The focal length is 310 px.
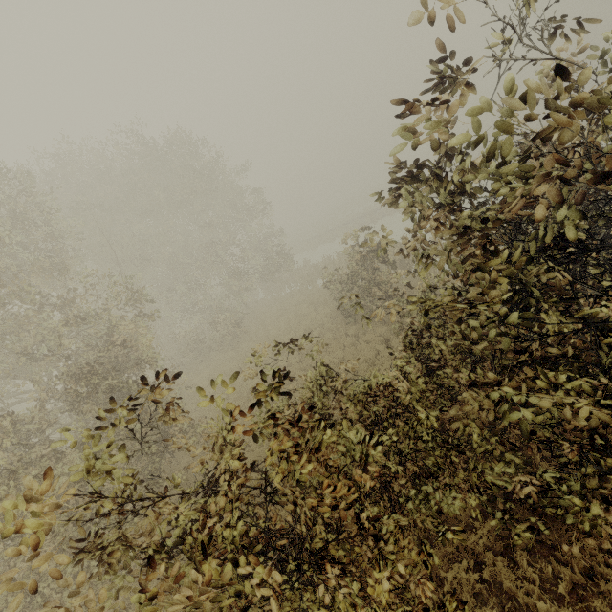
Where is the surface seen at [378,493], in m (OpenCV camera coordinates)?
(0.90, 2.34, 3.80)

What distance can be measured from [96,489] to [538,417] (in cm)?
503

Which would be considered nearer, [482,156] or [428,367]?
[482,156]

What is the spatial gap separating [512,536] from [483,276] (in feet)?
11.4

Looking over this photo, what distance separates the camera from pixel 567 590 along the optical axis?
433 centimetres

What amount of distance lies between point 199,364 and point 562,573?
1886 centimetres

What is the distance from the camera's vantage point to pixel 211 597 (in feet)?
6.09

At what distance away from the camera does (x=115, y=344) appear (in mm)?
9586

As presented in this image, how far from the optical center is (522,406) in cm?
373

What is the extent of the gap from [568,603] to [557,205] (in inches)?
230

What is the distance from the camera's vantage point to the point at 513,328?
4.02 meters

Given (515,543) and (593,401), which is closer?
(593,401)

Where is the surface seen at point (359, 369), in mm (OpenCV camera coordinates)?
(1985, 2378, 11445)

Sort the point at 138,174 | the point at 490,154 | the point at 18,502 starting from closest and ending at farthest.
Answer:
the point at 18,502 < the point at 490,154 < the point at 138,174

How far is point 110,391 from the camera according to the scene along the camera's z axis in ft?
26.9

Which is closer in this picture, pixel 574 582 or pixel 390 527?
pixel 390 527

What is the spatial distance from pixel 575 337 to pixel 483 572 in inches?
169

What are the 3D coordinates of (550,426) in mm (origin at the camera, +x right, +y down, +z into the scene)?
(2852, 1412, 3572)

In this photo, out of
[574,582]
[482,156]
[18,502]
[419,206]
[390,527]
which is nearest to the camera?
[18,502]

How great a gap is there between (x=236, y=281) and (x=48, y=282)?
37.4ft

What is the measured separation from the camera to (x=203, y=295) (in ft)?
69.6

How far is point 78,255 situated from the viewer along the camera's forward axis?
12727 mm

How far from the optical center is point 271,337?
18156 millimetres
